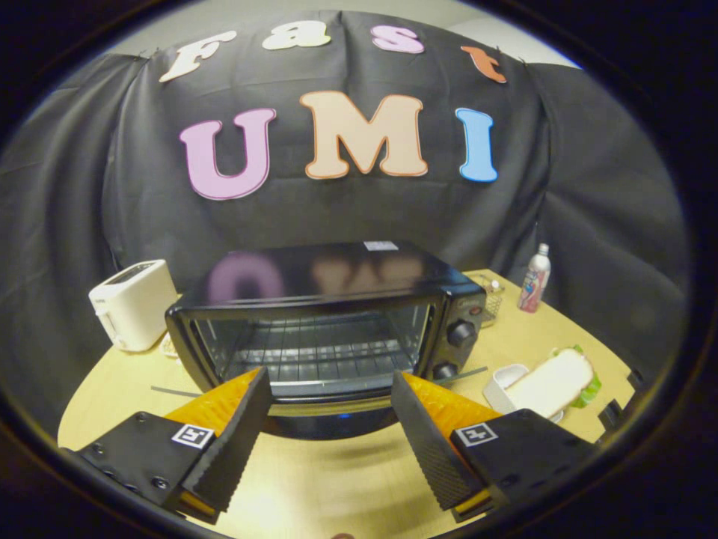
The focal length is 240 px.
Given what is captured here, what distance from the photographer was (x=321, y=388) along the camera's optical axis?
10.95 inches

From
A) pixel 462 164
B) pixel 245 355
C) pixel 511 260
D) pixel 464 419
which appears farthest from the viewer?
pixel 511 260

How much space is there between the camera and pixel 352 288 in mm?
231

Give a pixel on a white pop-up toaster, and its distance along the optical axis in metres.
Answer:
(133, 303), 0.311 metres

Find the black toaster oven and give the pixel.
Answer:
(331, 314)

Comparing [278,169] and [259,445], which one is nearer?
[259,445]

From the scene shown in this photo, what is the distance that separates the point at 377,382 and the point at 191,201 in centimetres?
70.1

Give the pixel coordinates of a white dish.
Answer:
[502,380]

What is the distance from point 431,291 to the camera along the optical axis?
225 mm

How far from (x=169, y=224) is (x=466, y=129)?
1004mm

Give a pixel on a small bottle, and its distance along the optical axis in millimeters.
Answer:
[535,278], 505 millimeters

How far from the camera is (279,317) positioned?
0.642 ft

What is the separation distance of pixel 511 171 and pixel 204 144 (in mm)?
1022

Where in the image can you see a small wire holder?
(492, 299)

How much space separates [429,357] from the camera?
0.817 feet

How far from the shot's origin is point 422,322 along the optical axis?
0.849 ft

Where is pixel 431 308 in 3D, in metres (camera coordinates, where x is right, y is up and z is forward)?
(0.072, -0.044, 0.234)

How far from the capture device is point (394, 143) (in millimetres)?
614

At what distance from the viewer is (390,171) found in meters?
0.65

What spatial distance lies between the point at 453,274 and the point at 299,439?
0.954 feet

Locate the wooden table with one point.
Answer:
[316,486]

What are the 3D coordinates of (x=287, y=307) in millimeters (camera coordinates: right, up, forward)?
(-59, -36, 195)

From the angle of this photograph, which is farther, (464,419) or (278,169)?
(278,169)
